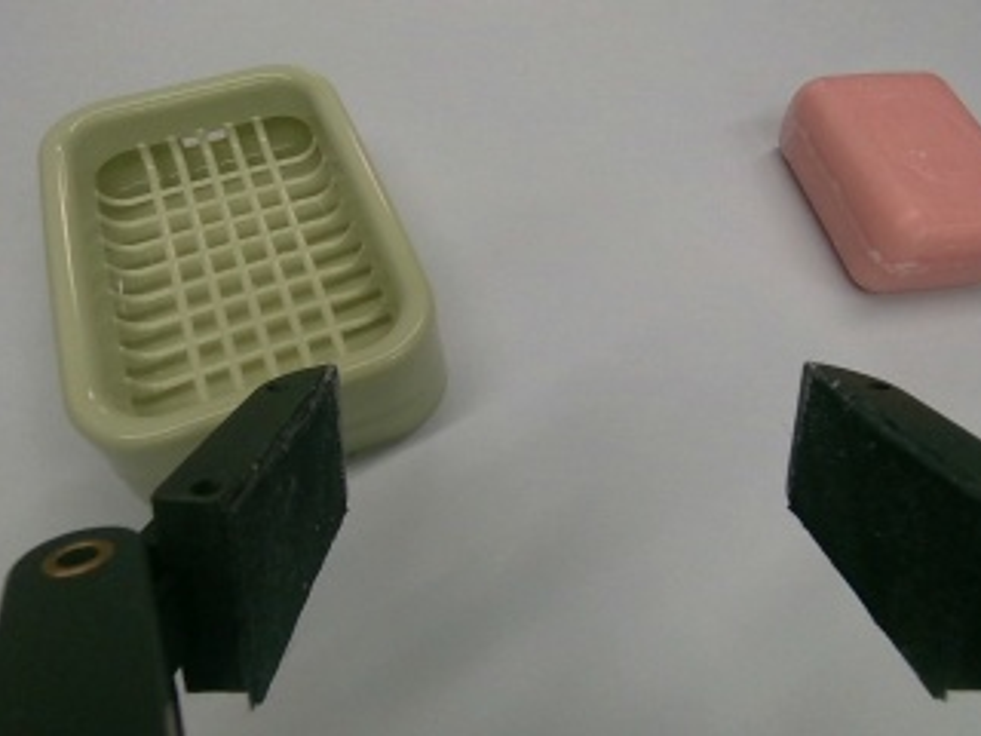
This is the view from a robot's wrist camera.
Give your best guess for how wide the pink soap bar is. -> 82 millimetres
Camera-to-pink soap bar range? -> 190 millimetres
